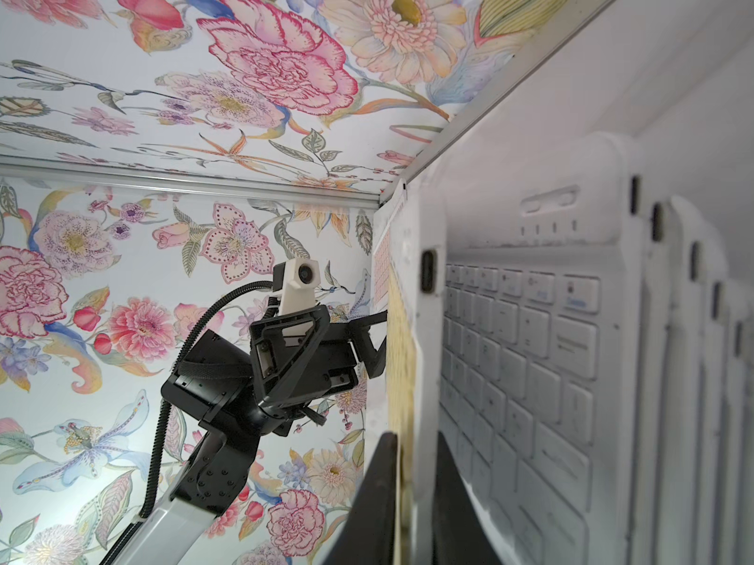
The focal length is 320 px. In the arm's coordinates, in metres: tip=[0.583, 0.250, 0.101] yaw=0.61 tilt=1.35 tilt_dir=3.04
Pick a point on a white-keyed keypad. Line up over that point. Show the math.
White-keyed keypad: pixel (515, 351)
Going straight down, the gripper lands at: (533, 442)
Error right in the image ≈ -0.006 m
Error up in the image ≈ 0.028 m
Image right, in the arm's axes = (cos(yaw), sin(yaw)) = (cos(0.61), sin(0.61)) = (0.820, 0.573)
Image up, in the arm's axes = (-sin(yaw), cos(yaw)) = (-0.573, 0.820)
Move = error right × image right + error up × image up = -0.006 × (0.820, 0.573) + 0.028 × (-0.573, 0.820) = (-0.021, 0.020) m
Goal = tip + move = (0.583, 0.250) + (-0.021, 0.020) = (0.562, 0.270) m
Length of the move = √((-0.021)² + 0.020²) = 0.029 m
Lined up before the move (within 0.02 m)? 0.029 ≥ 0.02, so no
